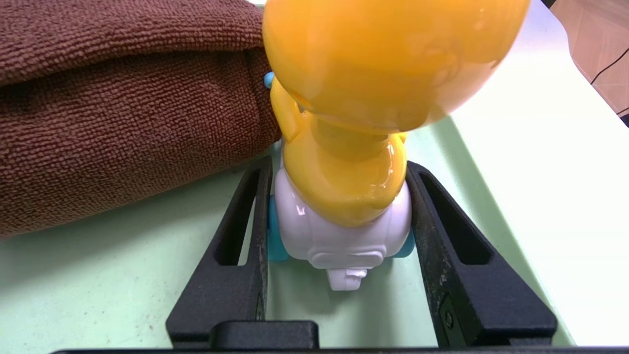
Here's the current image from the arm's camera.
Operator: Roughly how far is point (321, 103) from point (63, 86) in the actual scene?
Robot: 6.9 cm
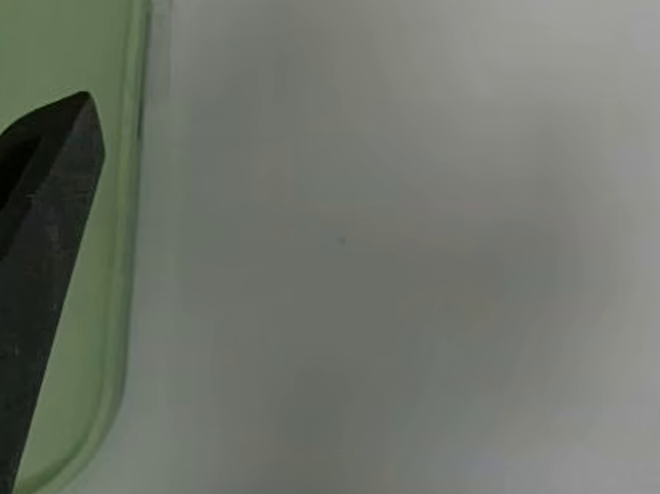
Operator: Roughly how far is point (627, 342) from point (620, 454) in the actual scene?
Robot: 2.7 cm
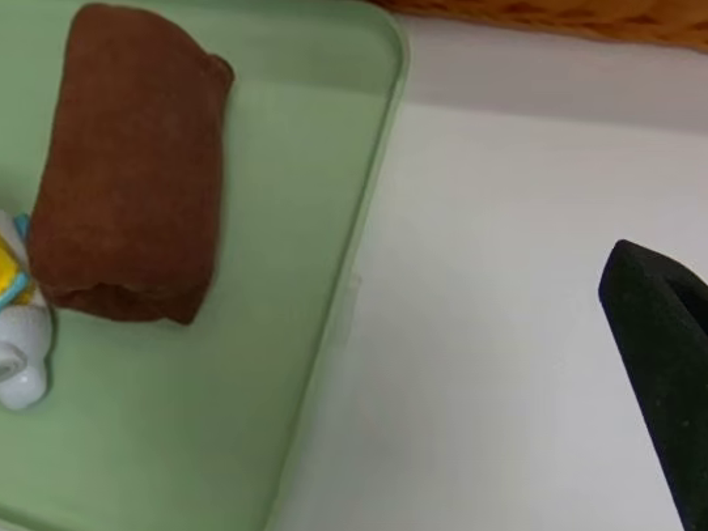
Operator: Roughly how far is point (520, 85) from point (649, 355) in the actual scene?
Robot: 29.2 cm
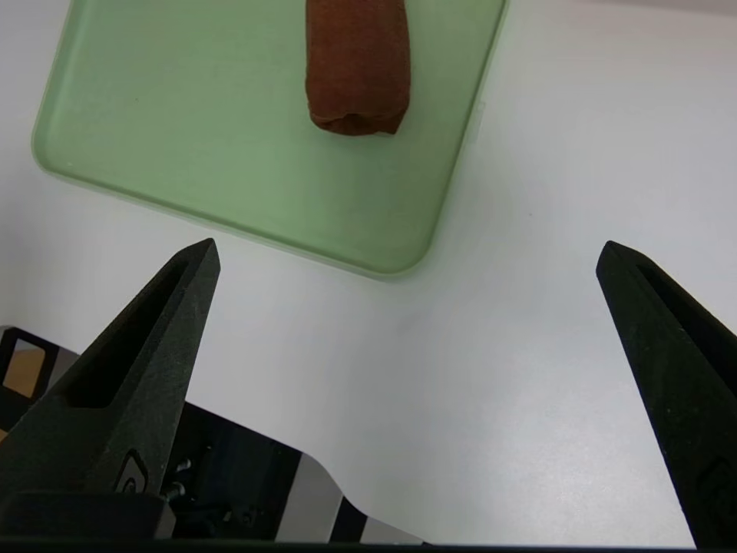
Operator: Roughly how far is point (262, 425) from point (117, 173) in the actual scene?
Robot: 25.4 cm
